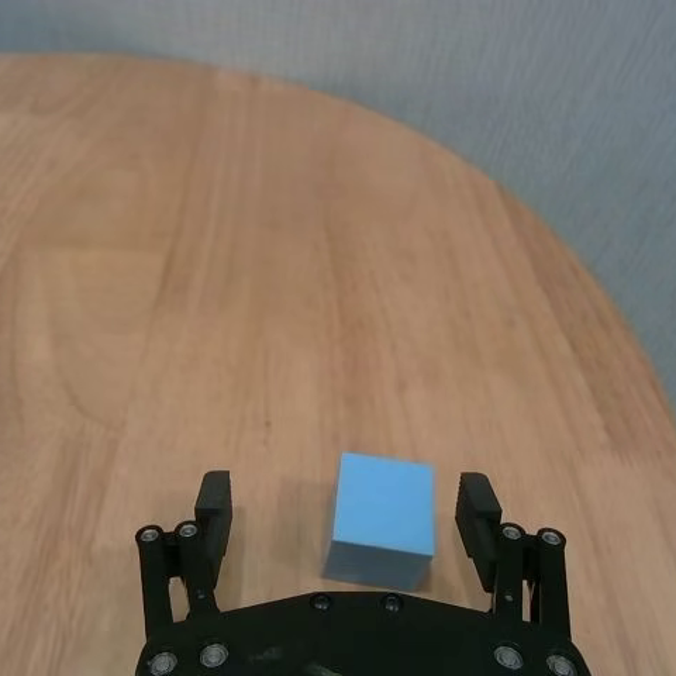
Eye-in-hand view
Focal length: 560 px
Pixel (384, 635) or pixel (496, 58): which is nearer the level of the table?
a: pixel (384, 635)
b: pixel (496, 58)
b
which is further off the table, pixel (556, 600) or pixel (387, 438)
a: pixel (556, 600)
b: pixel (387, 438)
a
